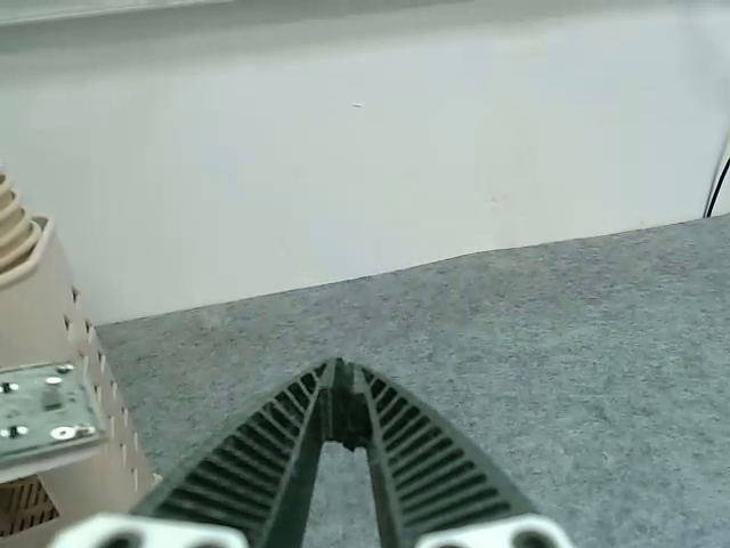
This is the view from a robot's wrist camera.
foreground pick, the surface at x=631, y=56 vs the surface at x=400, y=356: surface at x=400, y=356
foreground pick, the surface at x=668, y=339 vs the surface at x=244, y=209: surface at x=668, y=339
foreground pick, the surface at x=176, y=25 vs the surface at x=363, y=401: surface at x=363, y=401
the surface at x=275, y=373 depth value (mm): 368
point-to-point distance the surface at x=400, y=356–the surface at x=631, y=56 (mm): 335
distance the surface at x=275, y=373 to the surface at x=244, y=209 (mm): 156
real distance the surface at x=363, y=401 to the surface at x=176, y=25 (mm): 372
